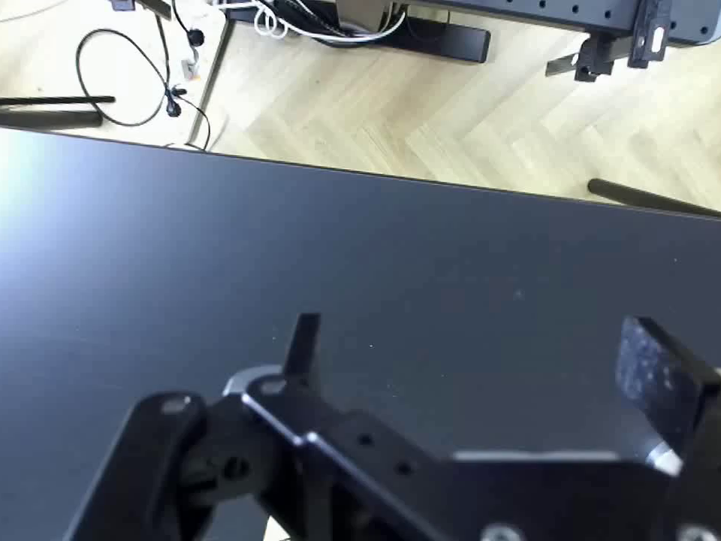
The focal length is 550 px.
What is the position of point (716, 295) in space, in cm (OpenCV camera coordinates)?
(44.8, 3.2, 68.4)

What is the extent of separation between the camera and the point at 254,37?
4.561 ft

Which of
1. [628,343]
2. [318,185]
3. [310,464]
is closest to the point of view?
[310,464]

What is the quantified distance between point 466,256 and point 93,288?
45.1cm

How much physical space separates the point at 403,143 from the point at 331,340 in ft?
2.865

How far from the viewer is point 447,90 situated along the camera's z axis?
4.616 ft

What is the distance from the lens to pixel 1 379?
2.280 ft

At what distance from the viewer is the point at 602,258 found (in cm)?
66.9

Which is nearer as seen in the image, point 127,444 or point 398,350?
point 127,444

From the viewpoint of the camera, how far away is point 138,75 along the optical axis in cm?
144.3

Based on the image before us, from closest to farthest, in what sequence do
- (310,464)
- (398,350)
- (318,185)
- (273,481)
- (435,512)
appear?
1. (435,512)
2. (310,464)
3. (273,481)
4. (318,185)
5. (398,350)

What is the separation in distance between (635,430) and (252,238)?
562 millimetres

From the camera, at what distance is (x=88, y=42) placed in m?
1.428

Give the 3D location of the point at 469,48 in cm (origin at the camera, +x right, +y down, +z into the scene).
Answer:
(26.6, -54.4, 134.8)

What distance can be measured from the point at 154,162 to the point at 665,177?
134.7 centimetres

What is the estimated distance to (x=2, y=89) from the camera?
4.890 feet

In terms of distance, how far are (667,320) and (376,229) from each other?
0.388 metres

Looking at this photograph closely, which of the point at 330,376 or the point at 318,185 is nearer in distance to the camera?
the point at 318,185

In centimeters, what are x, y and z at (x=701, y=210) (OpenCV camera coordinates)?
(80.2, -14.1, 128.3)

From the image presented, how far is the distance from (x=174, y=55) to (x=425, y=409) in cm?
114.8

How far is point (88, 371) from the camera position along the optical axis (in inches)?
27.38

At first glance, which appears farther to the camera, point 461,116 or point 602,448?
point 461,116

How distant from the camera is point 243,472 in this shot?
0.115 m
